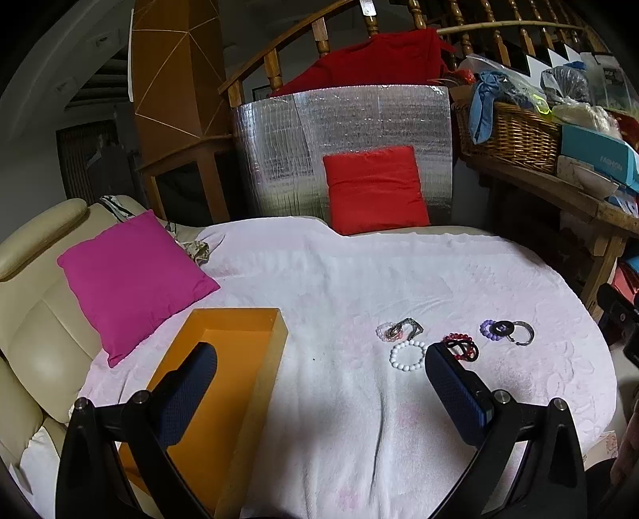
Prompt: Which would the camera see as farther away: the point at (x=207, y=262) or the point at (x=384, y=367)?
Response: point at (x=207, y=262)

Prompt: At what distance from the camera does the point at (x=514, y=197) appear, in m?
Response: 0.838

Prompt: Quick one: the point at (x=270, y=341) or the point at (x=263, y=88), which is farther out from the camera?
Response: point at (x=263, y=88)

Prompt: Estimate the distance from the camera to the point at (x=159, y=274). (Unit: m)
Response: 0.560

